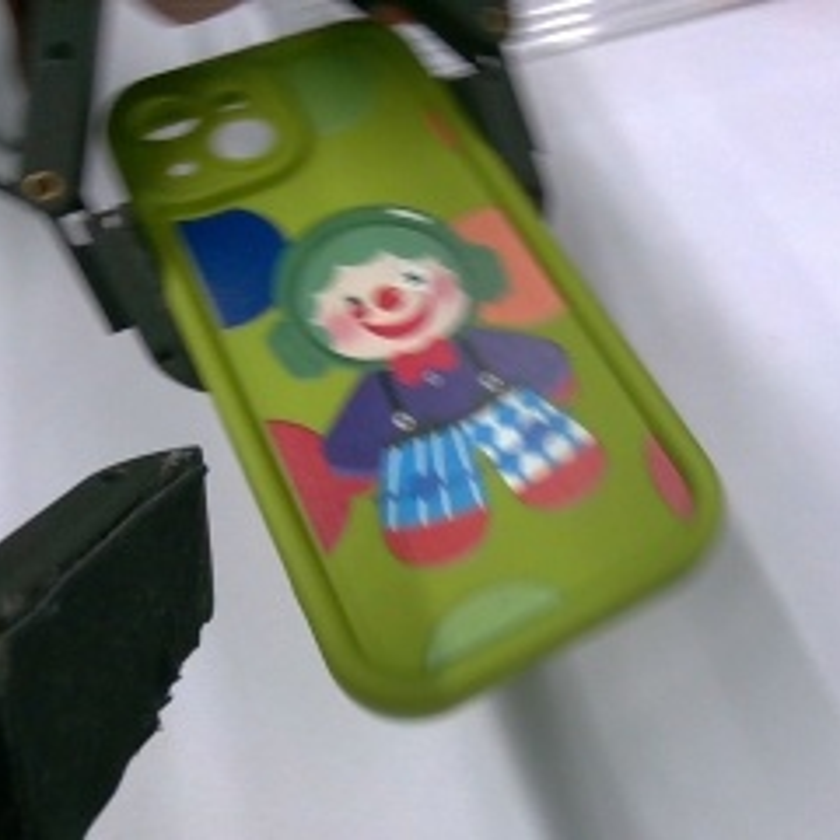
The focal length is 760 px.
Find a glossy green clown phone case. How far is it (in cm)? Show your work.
Location: (481, 474)
Endpoints: (230, 426), (565, 259)
Apparent size = sqrt((565 - 230)**2 + (426 - 259)**2) = 374 px
Actual size ~ 6.9 cm
Distance from the camera = focal length * actual size / apparent size = 760 * 6.9 / 374 = 14.0 cm
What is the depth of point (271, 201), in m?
0.152
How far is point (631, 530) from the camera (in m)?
0.127
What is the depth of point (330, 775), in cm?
18.1
